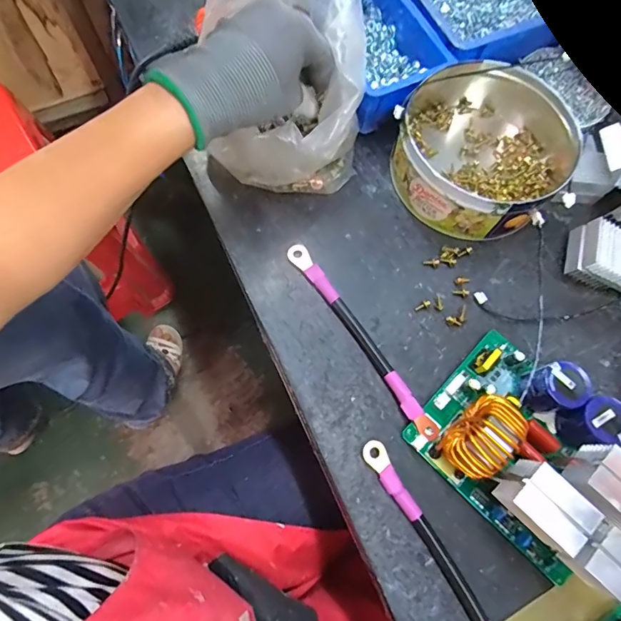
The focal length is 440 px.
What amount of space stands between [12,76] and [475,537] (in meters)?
1.410

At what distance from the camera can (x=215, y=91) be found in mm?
289

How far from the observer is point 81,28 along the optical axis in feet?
3.450

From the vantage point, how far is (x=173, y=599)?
0.281m

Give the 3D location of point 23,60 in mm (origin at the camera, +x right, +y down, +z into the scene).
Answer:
(-711, -621, 1097)

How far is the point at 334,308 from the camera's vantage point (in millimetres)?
374

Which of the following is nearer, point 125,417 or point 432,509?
point 432,509

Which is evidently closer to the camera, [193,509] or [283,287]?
[283,287]

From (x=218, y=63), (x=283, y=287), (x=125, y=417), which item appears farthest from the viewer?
(x=125, y=417)

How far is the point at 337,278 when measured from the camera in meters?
0.389

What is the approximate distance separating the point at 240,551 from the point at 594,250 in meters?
0.429

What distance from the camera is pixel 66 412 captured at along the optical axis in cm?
108.3

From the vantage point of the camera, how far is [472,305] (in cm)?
38.5

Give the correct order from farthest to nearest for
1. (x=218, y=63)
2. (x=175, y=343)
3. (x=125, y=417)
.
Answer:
(x=175, y=343)
(x=125, y=417)
(x=218, y=63)

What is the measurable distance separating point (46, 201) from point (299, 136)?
182 mm

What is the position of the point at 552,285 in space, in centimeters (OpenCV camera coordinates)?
(21.8, -2.2, 39.7)

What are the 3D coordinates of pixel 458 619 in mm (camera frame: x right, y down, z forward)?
(103, 216, 309)

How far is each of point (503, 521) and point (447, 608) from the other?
0.237ft

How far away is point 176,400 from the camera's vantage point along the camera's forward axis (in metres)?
1.100

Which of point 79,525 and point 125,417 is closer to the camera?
point 79,525

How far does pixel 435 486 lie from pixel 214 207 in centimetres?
30.1

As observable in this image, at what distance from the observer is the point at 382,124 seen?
1.433ft

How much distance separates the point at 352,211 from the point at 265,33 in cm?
16.5
